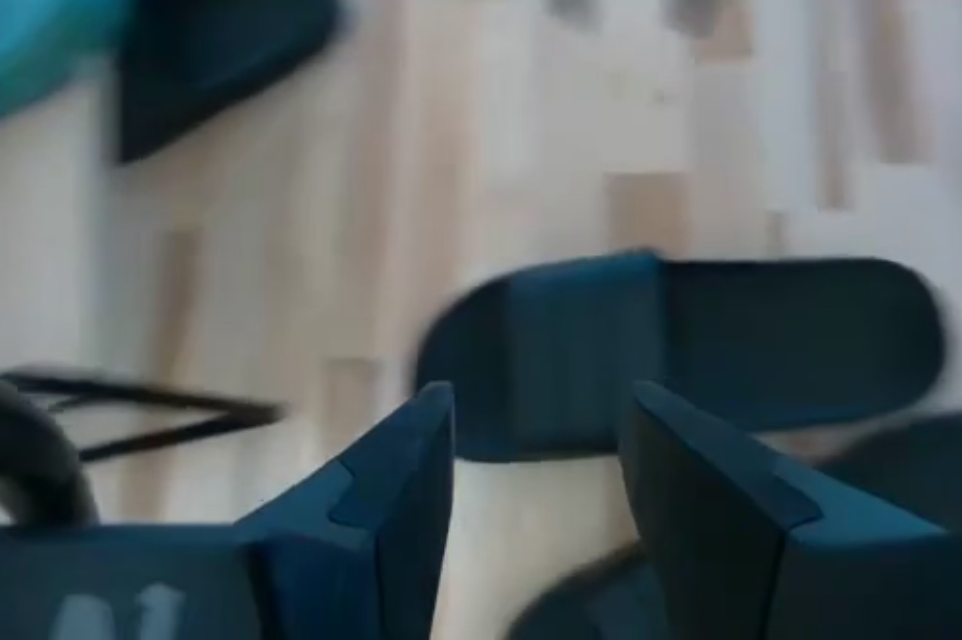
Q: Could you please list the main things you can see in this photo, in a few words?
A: Dark slide sandals, wood-patterned floor, gripper jaws, teal object
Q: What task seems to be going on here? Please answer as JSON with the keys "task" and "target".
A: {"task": "apparently reaching to pick up footwear", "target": "dark slide sandal"}
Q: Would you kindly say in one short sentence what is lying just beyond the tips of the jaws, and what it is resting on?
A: A dark slide sandal is resting on a light wood-patterned floor.
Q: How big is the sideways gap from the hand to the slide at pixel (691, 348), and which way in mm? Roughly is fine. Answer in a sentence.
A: The side-to-side move that centers the gripper on the slide at pixel (691, 348) is 95 mm right.
